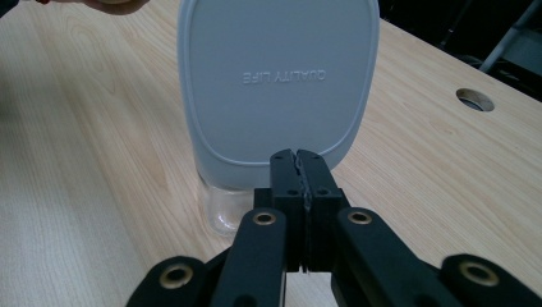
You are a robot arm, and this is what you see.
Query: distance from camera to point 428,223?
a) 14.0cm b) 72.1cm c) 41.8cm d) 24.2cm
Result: d
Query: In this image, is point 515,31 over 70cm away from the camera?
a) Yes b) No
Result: a
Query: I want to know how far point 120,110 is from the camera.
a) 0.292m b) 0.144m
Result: a
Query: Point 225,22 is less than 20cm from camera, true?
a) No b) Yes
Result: b
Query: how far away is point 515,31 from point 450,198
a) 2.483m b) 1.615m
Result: b
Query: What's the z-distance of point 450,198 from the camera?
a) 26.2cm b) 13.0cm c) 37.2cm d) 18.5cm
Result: a
